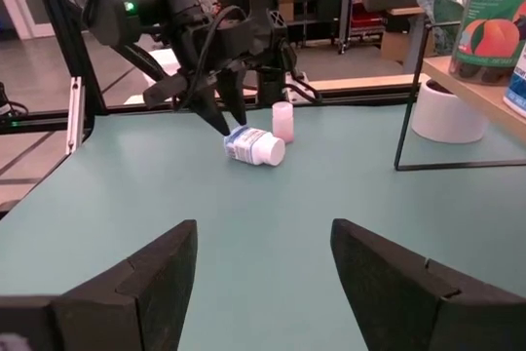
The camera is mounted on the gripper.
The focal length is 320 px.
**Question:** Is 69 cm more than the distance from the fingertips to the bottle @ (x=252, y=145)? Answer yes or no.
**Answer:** Yes

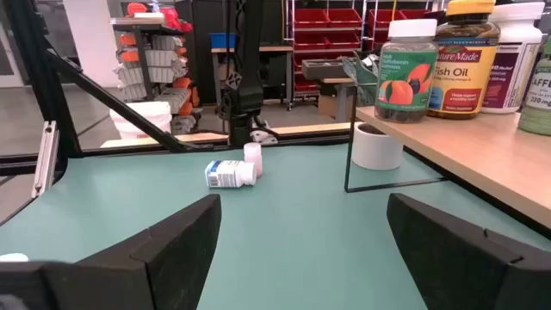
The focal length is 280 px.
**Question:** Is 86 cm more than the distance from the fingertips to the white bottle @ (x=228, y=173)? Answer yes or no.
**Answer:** Yes

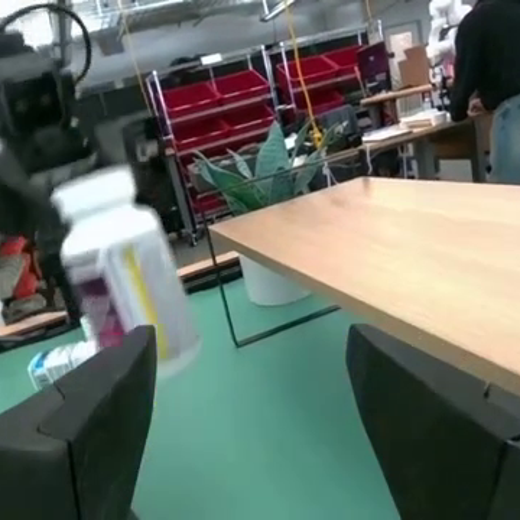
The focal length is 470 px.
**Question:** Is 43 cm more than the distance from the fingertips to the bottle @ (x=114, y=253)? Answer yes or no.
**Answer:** Yes

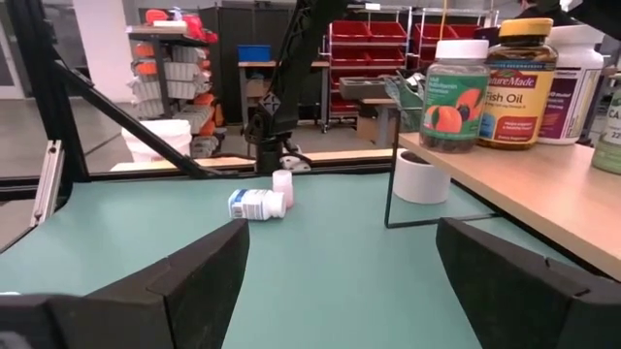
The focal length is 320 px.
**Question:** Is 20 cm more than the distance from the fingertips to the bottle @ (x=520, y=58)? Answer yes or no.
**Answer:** No

